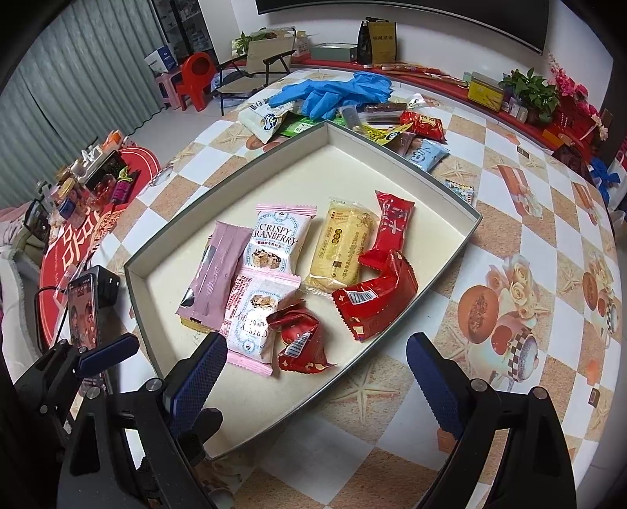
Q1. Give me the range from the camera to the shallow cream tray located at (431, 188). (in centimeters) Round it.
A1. 20

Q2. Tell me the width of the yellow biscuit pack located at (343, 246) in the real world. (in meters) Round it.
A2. 0.03

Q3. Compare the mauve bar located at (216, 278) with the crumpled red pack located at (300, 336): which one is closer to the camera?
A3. crumpled red pack

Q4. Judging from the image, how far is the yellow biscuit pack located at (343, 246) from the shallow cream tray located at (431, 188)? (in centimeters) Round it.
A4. 10

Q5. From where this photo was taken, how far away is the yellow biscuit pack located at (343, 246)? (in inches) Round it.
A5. 7

